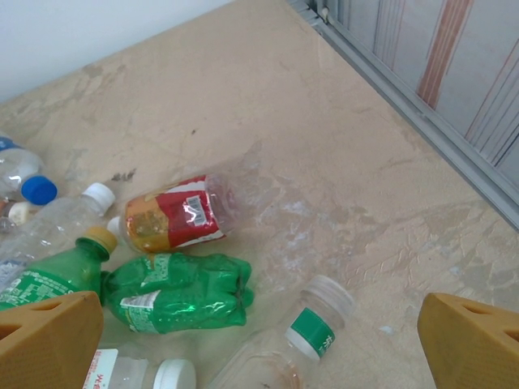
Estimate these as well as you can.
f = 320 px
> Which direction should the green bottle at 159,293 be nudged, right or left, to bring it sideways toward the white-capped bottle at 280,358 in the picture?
Right.
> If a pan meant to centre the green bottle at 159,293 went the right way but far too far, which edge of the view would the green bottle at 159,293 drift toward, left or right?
Right.
